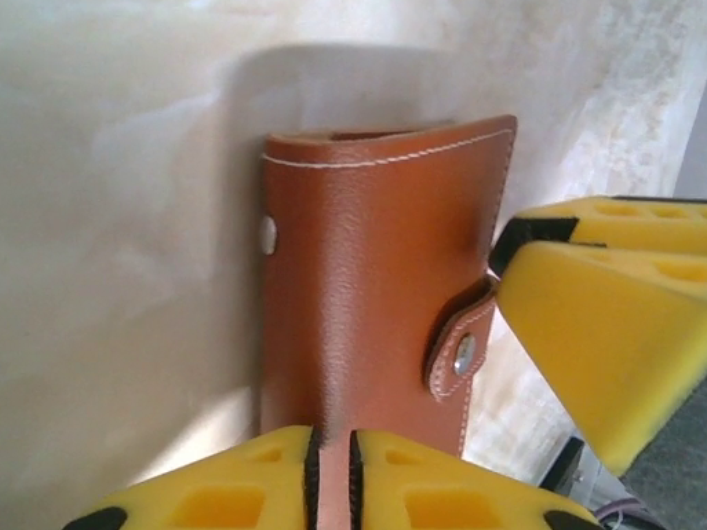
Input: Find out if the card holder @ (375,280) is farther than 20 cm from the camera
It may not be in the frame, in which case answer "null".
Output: no
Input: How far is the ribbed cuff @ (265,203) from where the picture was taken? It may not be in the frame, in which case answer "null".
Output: null
